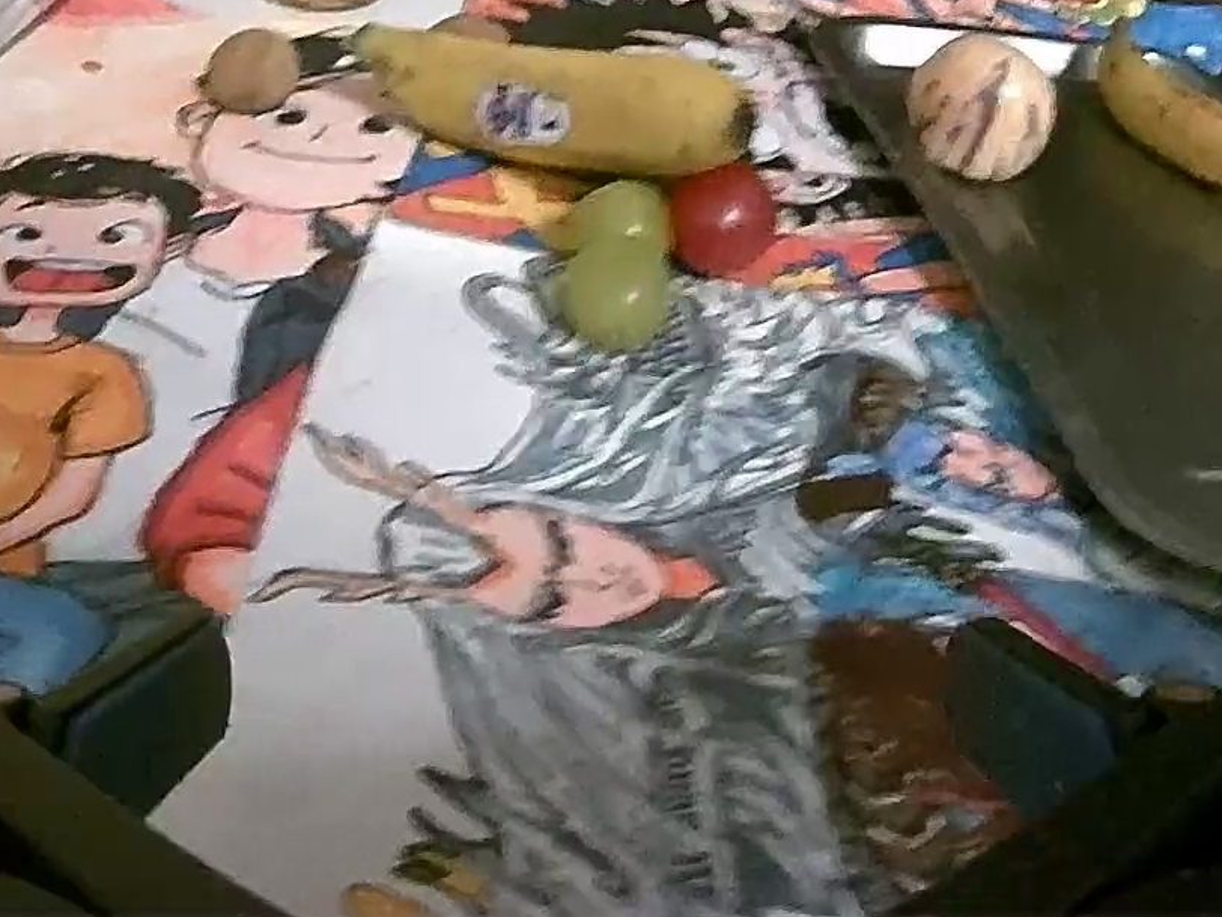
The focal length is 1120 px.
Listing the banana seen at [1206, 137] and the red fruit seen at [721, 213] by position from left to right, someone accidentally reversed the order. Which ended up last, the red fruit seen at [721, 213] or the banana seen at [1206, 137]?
The red fruit.

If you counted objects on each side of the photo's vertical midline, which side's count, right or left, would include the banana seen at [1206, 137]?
Right.

